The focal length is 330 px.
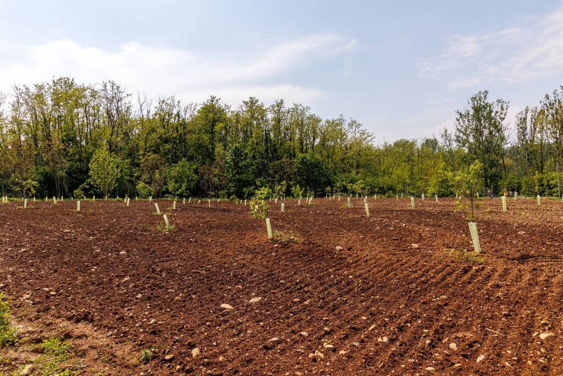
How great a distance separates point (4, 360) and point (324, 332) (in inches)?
162

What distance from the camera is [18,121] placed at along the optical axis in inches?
1399

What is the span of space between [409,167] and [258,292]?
43.2m

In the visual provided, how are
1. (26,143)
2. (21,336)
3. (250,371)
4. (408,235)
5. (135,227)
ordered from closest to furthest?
(250,371), (21,336), (408,235), (135,227), (26,143)

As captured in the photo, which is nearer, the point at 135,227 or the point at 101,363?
the point at 101,363

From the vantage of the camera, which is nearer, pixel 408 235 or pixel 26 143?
pixel 408 235

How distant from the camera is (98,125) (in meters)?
40.9

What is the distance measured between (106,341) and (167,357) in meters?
1.08

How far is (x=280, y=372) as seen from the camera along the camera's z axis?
3.89m

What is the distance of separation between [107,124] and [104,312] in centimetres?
4229

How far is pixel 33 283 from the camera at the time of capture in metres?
6.59

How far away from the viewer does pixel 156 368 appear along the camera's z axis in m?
4.02

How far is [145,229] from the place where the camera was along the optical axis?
11648mm

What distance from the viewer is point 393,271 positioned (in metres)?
6.79

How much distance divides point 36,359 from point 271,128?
4188 centimetres

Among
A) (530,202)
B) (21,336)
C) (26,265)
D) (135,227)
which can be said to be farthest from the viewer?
(530,202)

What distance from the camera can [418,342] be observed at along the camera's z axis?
14.2 feet

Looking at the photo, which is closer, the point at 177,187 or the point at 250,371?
the point at 250,371

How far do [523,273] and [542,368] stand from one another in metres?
2.98

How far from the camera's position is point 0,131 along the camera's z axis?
32250 mm

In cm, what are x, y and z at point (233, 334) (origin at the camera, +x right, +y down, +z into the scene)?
(-69, 209, 477)

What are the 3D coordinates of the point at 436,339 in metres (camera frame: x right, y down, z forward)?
(2.02, 1.97, 4.35)

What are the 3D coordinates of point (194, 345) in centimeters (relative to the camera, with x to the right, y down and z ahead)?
(-118, 213, 451)
